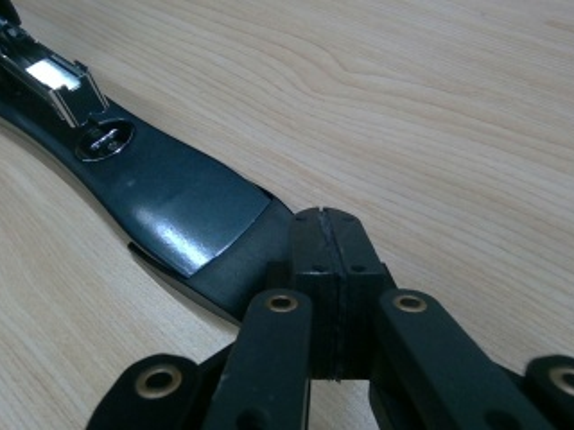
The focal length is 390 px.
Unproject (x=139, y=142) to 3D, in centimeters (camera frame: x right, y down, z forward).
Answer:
(-6.5, -3.2, 17.2)

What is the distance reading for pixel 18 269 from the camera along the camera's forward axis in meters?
0.156

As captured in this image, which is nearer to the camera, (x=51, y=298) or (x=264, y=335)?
(x=264, y=335)

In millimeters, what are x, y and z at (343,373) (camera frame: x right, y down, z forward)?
(11, 32, 78)

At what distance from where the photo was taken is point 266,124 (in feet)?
0.643

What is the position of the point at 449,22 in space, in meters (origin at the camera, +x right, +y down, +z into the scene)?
(0.100, -0.119, 0.238)

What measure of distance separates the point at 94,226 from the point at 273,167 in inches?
3.21

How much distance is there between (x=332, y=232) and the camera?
0.307 feet

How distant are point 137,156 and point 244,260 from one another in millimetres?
72

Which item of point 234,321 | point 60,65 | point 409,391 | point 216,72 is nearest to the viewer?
point 409,391

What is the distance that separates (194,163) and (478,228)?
11.6 cm

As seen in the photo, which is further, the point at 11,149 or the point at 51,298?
the point at 11,149

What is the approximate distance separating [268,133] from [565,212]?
132 mm

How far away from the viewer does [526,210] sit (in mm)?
154

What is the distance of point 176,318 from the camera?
139 millimetres

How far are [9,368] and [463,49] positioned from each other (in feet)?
0.856

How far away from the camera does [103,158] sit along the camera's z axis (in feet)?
0.549

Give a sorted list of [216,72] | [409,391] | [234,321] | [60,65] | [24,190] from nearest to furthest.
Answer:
1. [409,391]
2. [234,321]
3. [60,65]
4. [24,190]
5. [216,72]

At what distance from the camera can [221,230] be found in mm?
142

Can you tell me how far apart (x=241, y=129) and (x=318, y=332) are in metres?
0.140

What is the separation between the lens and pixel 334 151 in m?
0.182

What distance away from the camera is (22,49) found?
174 millimetres
